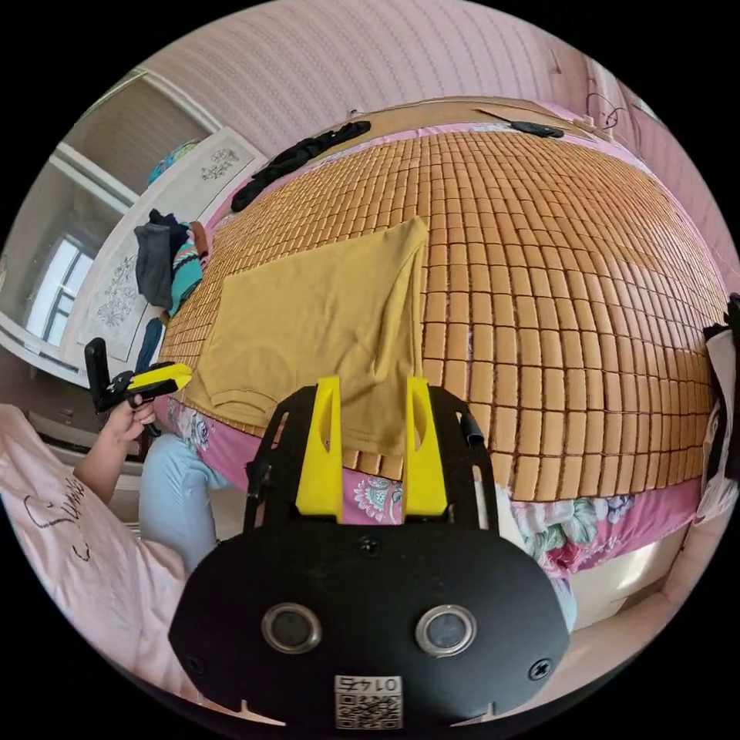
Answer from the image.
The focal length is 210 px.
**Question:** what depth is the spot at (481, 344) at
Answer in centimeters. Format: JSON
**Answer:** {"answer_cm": 18.9}

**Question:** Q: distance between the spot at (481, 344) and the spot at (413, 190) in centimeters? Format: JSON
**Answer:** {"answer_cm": 31.7}

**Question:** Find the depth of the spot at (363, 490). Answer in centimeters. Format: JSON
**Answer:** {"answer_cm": 19.9}

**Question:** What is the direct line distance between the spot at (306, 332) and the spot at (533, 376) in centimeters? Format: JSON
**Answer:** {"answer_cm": 26.6}

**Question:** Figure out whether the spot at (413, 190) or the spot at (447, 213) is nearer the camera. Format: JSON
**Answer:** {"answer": "spot at (447, 213)"}

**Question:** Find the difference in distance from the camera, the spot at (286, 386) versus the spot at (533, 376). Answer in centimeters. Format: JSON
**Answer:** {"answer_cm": 10.2}

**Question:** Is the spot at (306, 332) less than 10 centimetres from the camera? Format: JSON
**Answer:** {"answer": false}

